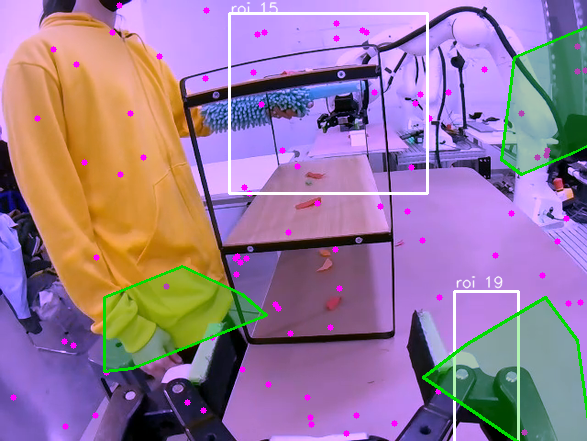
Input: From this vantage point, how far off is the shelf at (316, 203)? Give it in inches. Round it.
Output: ~19 in.
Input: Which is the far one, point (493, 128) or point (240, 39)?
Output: Point (240, 39).
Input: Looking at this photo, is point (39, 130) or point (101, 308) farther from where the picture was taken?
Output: Point (101, 308).
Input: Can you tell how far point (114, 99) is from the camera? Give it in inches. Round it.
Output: ~16 in.
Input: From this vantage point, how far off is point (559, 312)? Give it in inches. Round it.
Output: ~15 in.
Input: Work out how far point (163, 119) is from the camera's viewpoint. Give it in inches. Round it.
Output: ~21 in.
